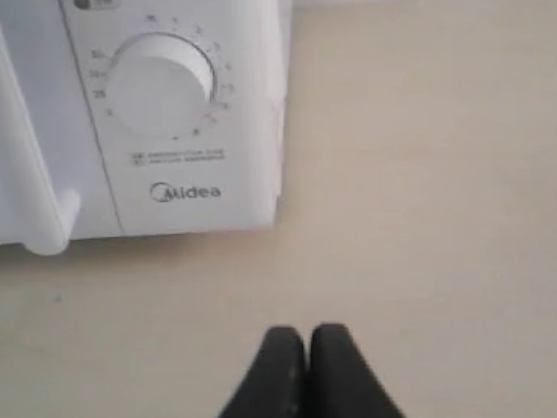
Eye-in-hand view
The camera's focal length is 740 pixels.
- nearer the camera, the surface at (281, 144) or the surface at (95, 221): surface at (95, 221)
- the surface at (236, 181) depth from viewpoint (inches): 14.7
- the surface at (196, 344) depth (inches): 14.0
